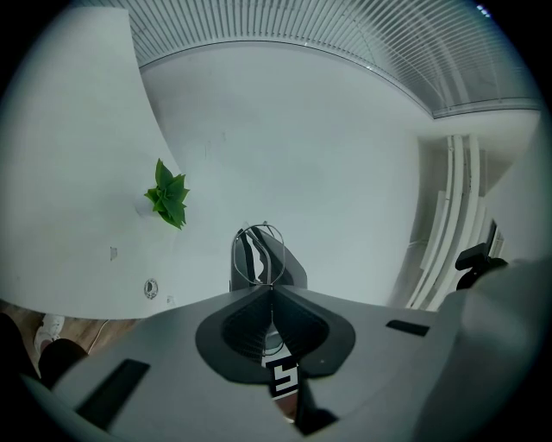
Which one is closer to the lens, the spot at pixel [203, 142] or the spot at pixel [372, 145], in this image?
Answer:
The spot at pixel [203, 142]
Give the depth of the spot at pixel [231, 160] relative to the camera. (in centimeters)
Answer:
About 49.9cm
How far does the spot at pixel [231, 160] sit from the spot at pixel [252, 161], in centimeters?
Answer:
About 8.7cm
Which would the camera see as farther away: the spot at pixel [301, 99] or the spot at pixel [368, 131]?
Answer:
The spot at pixel [368, 131]
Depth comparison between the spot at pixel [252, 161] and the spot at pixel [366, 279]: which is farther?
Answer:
The spot at pixel [366, 279]
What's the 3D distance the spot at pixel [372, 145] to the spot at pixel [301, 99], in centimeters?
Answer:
About 42.6cm
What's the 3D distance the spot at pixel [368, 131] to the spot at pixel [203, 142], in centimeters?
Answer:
About 79.3cm
